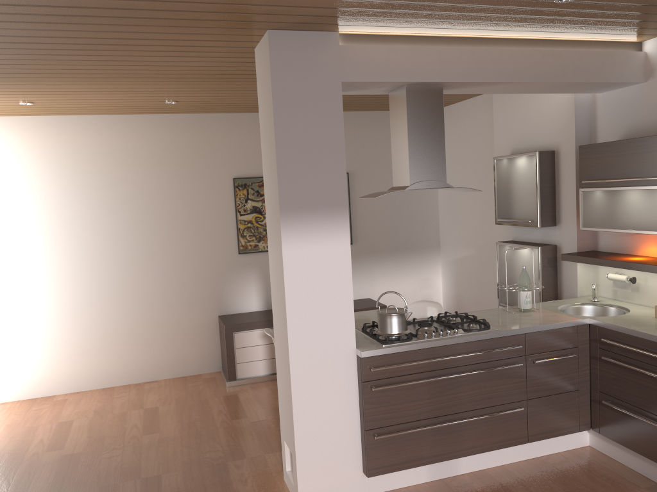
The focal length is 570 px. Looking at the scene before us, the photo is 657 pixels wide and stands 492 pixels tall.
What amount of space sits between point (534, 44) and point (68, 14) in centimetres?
267

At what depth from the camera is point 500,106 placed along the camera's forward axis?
5121 millimetres

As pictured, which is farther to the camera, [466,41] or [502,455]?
[502,455]

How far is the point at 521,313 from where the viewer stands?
395 centimetres

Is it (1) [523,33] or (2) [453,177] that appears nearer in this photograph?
(1) [523,33]

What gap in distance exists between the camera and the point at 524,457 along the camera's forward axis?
147 inches

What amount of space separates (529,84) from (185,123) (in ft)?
11.4

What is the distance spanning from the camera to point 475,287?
6059 millimetres

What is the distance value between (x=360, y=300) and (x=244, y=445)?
2.53 m

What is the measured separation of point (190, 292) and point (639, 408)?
4.16 metres

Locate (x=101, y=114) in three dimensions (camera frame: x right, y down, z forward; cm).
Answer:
(-220, -127, 552)

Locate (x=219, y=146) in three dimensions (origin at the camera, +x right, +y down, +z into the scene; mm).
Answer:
(-1129, -1030, 5874)

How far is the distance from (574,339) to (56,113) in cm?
477

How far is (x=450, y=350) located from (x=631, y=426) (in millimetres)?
1196

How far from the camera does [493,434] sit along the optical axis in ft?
11.6

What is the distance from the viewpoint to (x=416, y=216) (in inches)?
260

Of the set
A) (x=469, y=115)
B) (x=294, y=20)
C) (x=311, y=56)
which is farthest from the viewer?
(x=469, y=115)

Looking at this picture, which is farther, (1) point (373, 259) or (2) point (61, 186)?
(1) point (373, 259)

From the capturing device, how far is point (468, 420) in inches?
136

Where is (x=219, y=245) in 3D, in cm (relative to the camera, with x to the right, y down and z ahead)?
(-114, 0, 595)

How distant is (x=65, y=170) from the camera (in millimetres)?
5461

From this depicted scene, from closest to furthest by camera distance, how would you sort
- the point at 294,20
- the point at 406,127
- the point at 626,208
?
the point at 294,20 → the point at 406,127 → the point at 626,208

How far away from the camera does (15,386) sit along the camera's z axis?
5.46 meters
